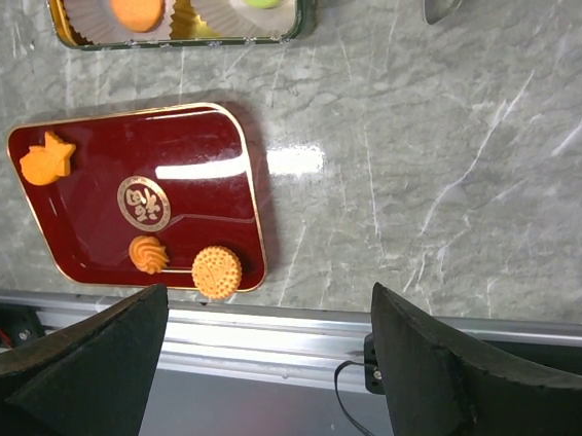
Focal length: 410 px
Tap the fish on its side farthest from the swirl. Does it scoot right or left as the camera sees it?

Right

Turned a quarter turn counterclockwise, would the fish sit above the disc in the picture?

No

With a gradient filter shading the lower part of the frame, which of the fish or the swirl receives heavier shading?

The swirl

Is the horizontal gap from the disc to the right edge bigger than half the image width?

Yes

